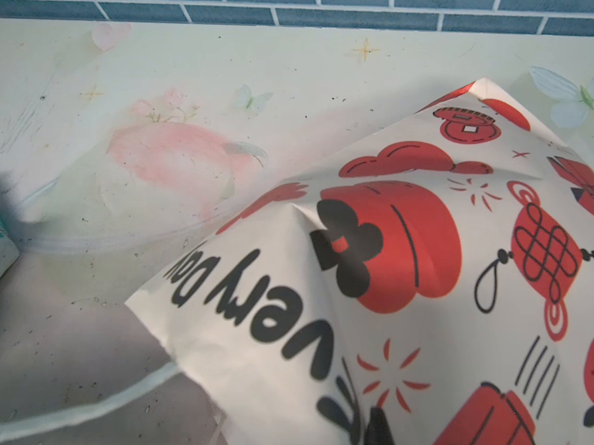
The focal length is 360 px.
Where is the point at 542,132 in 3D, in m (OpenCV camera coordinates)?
(0.169, -0.058, 0.221)

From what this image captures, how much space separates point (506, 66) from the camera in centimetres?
37.7

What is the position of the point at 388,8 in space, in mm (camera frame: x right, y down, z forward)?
(117, -250, 435)

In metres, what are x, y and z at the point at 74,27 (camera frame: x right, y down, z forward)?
(-0.282, -0.239, 0.527)

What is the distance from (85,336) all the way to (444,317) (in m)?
0.332

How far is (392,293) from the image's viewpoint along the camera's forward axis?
0.112 m

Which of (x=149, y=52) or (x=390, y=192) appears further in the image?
(x=149, y=52)

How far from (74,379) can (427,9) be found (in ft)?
1.673

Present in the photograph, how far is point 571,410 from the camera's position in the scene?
0.408 feet

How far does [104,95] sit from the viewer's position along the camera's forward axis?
1.530ft

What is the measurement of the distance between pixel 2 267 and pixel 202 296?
35.8 centimetres

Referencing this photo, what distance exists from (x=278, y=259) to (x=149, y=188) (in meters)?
0.337

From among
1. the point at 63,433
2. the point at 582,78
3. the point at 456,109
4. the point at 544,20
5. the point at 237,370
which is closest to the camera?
the point at 237,370

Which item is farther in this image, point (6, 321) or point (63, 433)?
point (6, 321)

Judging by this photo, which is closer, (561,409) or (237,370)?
(237,370)

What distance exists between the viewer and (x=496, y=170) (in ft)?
0.534

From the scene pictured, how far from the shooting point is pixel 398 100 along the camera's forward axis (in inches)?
15.22

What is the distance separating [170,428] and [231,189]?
0.200 m

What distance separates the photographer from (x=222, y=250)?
10.5 cm

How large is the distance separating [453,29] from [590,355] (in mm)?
422

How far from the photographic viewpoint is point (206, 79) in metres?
0.450

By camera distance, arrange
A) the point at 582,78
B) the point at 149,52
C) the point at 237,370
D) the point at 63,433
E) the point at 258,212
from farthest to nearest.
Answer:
the point at 149,52 → the point at 582,78 → the point at 63,433 → the point at 258,212 → the point at 237,370

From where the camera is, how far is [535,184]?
0.521 feet
